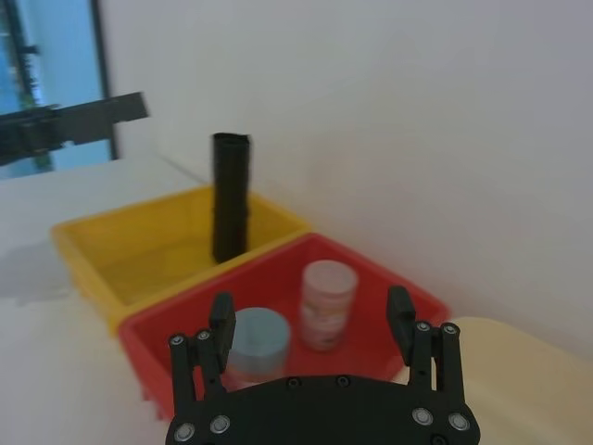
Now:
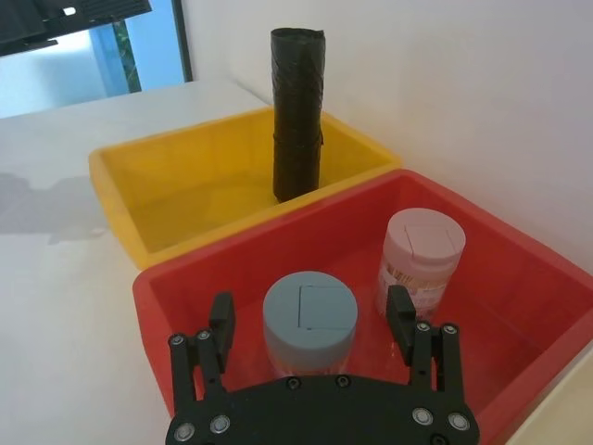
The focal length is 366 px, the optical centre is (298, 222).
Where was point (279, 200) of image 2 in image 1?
[218, 260]
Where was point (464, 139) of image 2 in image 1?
[353, 210]
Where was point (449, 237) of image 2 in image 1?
[347, 279]
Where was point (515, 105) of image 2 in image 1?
[381, 187]
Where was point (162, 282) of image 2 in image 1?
[140, 326]
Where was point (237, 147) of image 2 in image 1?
[178, 219]
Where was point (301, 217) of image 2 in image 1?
[241, 272]
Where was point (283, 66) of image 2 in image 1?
[222, 161]
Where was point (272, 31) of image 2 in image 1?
[211, 135]
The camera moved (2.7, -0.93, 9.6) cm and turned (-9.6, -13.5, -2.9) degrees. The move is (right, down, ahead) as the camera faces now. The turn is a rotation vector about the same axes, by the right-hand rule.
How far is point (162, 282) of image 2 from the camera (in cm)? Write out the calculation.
Same point in image 1: (140, 326)
Lens distortion: small
With the camera's turn undone = (140, 326) rotated by (9.6, 13.5, 2.9) degrees = (235, 252)
Parallax in x = 235 - 162 = 73 px
Pixels from centre = 235 - 298 = -63 px
Depth = (focal length · move right - pixels from centre · move ahead) / parallax = (366 · 2.7 - (-63) · 9.6) / 73 = (988.2 - (-604.8)) / 73 = 1593 / 73 = 21.8 cm
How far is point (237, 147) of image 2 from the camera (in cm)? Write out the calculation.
Same point in image 1: (178, 219)
Lens distortion: small
With the camera's turn undone = (178, 219) rotated by (9.6, 13.5, 2.9) degrees = (269, 155)
Parallax in x = 269 - 237 = 32 px
Pixels from centre = 269 - 298 = -29 px
Depth = (focal length · move right - pixels from centre · move ahead) / parallax = (366 · 2.7 - (-29) · 9.6) / 32 = (988.2 - (-278.4)) / 32 = 1266.6 / 32 = 39.6 cm
